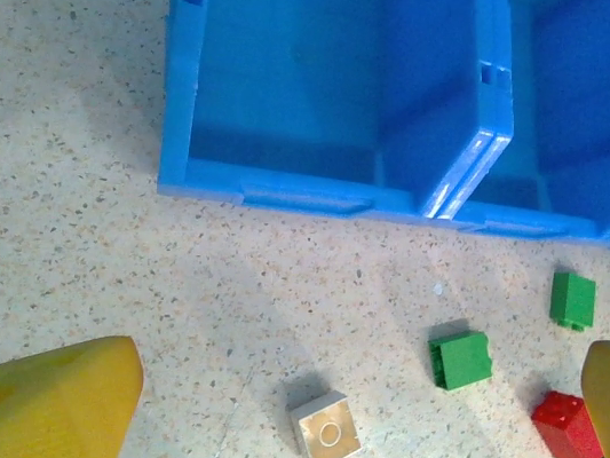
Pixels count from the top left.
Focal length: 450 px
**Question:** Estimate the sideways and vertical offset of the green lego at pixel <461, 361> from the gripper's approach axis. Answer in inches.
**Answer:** 3 in right, 6 in down

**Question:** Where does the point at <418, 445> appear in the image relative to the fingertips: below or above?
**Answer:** below

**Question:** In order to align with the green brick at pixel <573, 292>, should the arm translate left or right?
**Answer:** right

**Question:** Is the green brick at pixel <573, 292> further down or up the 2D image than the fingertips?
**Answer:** up

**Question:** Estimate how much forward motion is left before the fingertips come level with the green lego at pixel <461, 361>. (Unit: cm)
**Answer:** 15 cm

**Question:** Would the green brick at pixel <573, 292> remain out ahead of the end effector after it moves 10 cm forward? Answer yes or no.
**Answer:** yes

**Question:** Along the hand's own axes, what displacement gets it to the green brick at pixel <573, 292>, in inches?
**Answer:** 7 in right, 6 in down, 9 in forward

